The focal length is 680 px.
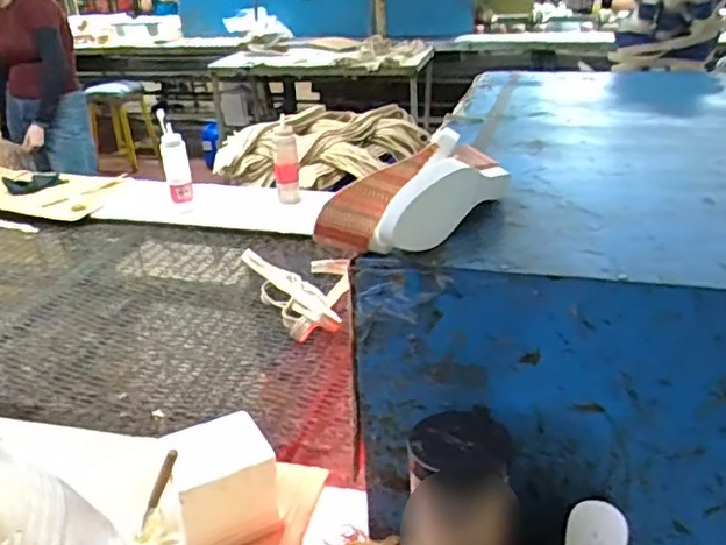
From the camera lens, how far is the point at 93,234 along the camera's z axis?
1.67 metres

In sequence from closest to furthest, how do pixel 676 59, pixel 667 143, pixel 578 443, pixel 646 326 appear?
1. pixel 646 326
2. pixel 578 443
3. pixel 667 143
4. pixel 676 59

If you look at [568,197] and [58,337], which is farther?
[58,337]

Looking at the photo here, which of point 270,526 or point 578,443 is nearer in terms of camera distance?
point 578,443

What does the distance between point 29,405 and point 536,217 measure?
32.58 inches

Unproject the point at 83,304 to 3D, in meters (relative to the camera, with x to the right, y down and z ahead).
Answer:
(-0.562, 0.064, 1.373)

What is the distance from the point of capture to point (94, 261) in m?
1.55

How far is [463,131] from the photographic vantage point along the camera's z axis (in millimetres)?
1015

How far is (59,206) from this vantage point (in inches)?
69.05

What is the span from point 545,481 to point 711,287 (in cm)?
24.4

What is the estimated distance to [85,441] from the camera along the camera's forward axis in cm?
85.8

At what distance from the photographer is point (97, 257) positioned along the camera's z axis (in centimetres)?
156.2

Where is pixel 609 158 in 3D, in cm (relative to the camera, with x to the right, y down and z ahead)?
(30.1, -13.9, 83.6)

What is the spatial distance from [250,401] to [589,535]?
582mm

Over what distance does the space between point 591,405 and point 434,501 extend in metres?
0.17

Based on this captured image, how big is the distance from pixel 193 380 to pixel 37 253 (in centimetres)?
71.1

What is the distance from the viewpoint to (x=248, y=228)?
5.294ft

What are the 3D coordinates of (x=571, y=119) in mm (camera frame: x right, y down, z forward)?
(314, -230, 1027)

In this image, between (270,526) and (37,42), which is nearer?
(270,526)

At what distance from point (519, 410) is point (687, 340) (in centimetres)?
16.0

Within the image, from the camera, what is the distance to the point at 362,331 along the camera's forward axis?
25.67 inches

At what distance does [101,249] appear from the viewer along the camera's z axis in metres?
1.60

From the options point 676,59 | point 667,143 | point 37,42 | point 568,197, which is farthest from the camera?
point 37,42
